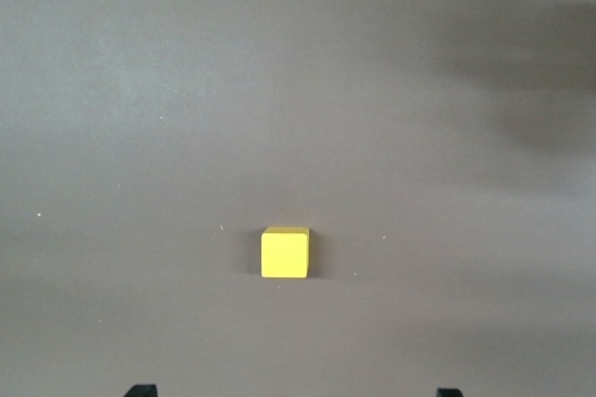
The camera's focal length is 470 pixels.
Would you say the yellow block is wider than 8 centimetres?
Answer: No.
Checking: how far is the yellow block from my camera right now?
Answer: Around 51.6 centimetres.
